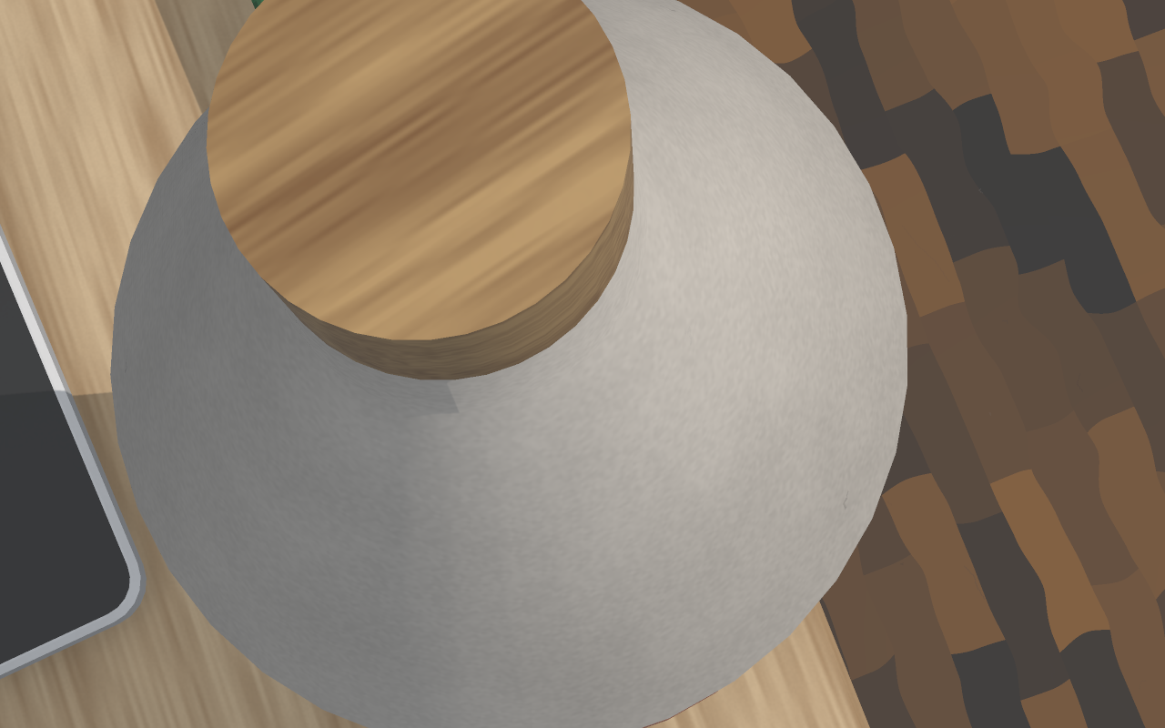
The bottle @ column 507, row 358 and the point at column 817, row 10 sit about 1.105m from each other.
distance from the point at column 890, row 473 to the point at column 964, row 558 is roughly 0.066m
Of the point at column 318, row 162 and the point at column 890, row 473, the more distant from the viewpoint is the point at column 890, row 473.
The straight-line distance between the point at column 772, row 603 and the point at column 845, row 204 is 0.043m.
The z-distance from the camera to the point at column 964, row 558 is 1.153m.
